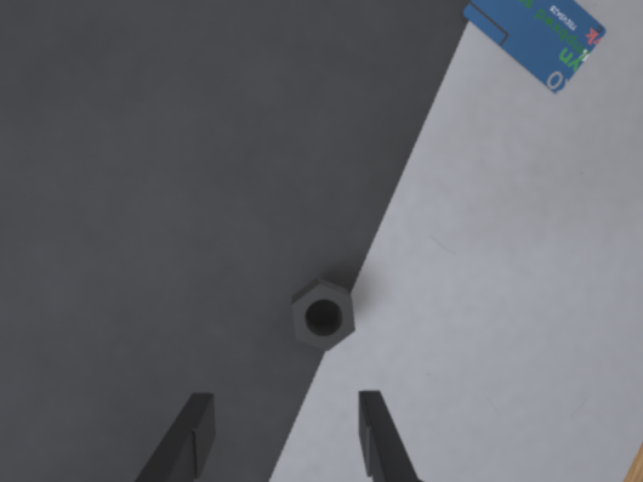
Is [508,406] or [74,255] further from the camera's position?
[508,406]

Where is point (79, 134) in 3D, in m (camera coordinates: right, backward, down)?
(-0.157, -0.228, -0.069)

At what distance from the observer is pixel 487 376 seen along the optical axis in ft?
0.890

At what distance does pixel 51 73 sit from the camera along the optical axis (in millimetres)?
223

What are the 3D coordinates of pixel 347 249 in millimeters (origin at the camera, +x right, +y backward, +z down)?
(17, -253, 5)

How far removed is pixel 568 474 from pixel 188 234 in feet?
1.077

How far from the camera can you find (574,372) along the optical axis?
277 mm

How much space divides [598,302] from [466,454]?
0.477ft

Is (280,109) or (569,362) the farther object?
(569,362)

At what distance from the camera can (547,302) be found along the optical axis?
0.269m

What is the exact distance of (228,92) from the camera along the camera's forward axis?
234mm

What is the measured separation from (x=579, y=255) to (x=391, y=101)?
172 mm

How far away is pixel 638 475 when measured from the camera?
4.447ft

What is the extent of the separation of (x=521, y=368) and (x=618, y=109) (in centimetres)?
19.3

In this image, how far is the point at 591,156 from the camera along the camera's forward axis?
26.0 centimetres

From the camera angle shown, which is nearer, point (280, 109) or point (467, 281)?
point (280, 109)

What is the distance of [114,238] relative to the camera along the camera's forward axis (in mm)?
238
